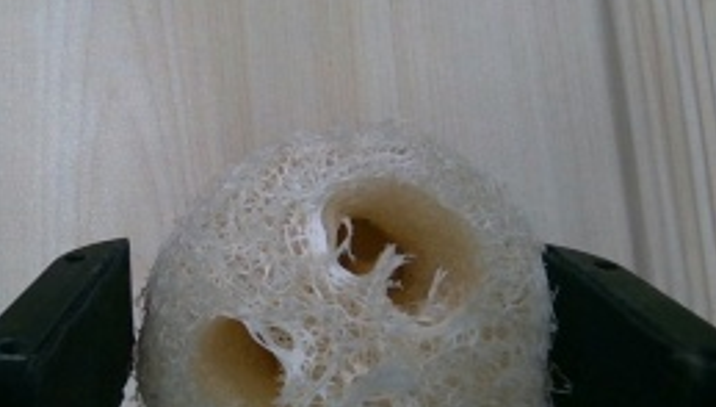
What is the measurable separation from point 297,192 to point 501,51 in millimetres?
115

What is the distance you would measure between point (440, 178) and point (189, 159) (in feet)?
0.315

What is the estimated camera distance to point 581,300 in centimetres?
8.6

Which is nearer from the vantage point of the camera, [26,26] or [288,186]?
[288,186]

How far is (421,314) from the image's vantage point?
82 mm

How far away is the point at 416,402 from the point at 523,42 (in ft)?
0.427

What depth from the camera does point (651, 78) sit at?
0.602ft

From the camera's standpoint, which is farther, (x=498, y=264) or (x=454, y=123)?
(x=454, y=123)

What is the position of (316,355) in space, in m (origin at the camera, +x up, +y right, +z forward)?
(-0.020, -0.005, 0.076)

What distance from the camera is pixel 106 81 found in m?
0.162

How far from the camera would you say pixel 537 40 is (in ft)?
0.592

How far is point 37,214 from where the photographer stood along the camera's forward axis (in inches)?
6.08

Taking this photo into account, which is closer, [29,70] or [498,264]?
[498,264]

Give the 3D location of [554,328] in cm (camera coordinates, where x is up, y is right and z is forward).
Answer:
(-1.8, 2.8, 9.0)

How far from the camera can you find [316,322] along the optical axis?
77mm

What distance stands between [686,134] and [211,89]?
0.437ft

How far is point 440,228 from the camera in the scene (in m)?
0.085

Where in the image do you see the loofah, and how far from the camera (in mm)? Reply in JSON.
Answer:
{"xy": [346, 341], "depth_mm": 77}
